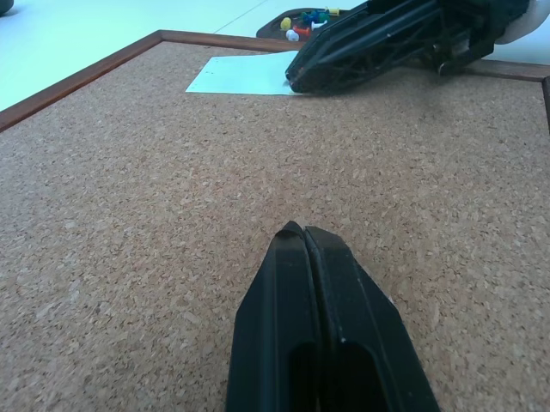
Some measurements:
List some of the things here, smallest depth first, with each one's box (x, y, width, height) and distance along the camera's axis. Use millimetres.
cork board: [0, 43, 550, 368], 128 mm
black object: [286, 0, 243, 93], 158 mm
white paper: [186, 51, 111, 44], 207 mm
colorful push pin: [286, 29, 13, 12], 249 mm
dark tray: [256, 8, 93, 32], 267 mm
colorful push pin: [280, 17, 11, 14], 270 mm

